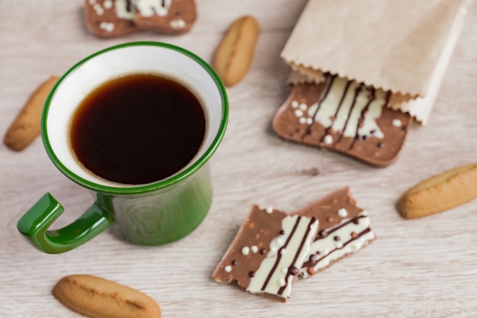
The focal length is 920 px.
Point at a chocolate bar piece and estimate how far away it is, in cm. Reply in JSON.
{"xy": [344, 120], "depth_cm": 51.0}
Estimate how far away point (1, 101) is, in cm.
53.1
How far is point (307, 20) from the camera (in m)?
0.531
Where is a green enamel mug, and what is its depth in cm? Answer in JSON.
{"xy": [119, 199], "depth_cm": 43.1}
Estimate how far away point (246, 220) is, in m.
0.475
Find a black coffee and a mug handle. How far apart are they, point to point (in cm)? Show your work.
Black coffee: at (138, 129), depth: about 44.8 cm
Mug handle: at (65, 234), depth: about 43.6 cm
Difference in the image plane: about 6.0 cm
Depth difference = 44.8 - 43.6 = 1.2 cm
Distance = sqrt(difference in the image plane^2 + depth difference^2) = sqrt(6.0^2 + 1.2^2) = 6.1 cm
